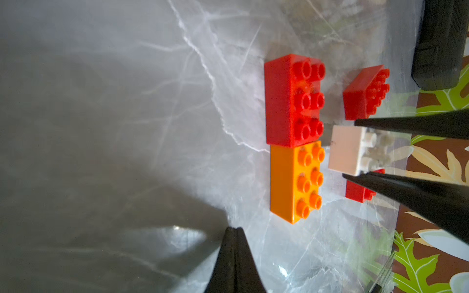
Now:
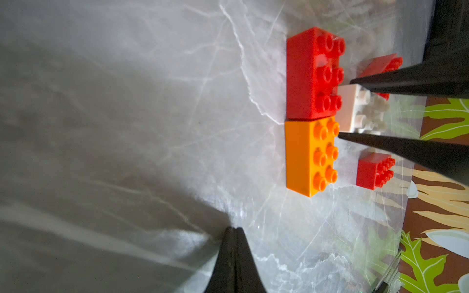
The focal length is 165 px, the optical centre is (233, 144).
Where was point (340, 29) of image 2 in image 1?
[324, 43]
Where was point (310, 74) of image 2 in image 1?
[288, 101]
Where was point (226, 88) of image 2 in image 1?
[196, 124]
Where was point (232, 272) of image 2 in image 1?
on the gripper
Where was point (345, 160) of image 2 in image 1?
[333, 174]
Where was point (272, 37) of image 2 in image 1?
[247, 63]
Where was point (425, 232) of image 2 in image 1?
[417, 232]
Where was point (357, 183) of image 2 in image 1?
[346, 196]
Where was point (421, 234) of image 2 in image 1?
[413, 234]
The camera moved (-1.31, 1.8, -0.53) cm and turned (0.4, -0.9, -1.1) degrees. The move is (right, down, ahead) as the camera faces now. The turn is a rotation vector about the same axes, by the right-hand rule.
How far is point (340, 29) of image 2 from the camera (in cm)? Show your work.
In image 1: (324, 43)
Lens distortion: small, but non-square pixels can throw off triangulation
Depth ≈ 14.5 cm
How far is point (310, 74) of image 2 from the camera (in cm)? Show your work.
In image 1: (288, 101)
Lens distortion: small
Without the rotation = (288, 101) rotated by (-0.4, 0.9, 1.1) degrees = (292, 103)
Disparity in y = 103 - 74 = 29 px
Pixels from centre = 103 - 144 = -41 px
Depth = (focal length × move down - pixels from centre × move ahead) / disparity = (165 × 1.8 - (-41) × (-0.53)) / 29 = (297 - 21.73) / 29 = 275.27 / 29 = 9.5 cm
